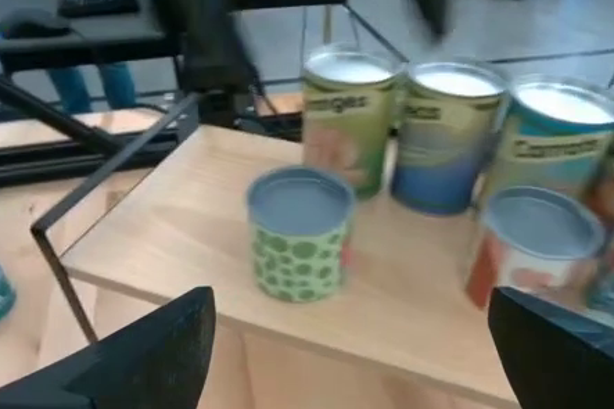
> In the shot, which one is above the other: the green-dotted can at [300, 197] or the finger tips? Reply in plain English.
The green-dotted can at [300, 197] appears above the finger tips in the shot.
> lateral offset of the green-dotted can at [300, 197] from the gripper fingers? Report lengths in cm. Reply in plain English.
Best guess: 2.1 cm to the left.
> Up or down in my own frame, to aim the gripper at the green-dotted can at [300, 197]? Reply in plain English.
Shift down.
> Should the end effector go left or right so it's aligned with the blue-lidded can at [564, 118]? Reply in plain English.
Looks like right.
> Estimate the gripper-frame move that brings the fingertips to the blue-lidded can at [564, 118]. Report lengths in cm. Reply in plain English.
Move 13.1 cm to the right, 2.4 cm up and 16.5 cm forward.
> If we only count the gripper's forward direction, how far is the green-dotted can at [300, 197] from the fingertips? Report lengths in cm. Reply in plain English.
That'd be 15.6 cm.
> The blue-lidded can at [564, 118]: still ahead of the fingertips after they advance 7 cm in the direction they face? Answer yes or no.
yes
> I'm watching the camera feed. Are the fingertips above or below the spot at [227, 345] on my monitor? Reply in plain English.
The fingertips appear above the spot at [227, 345] in the image.
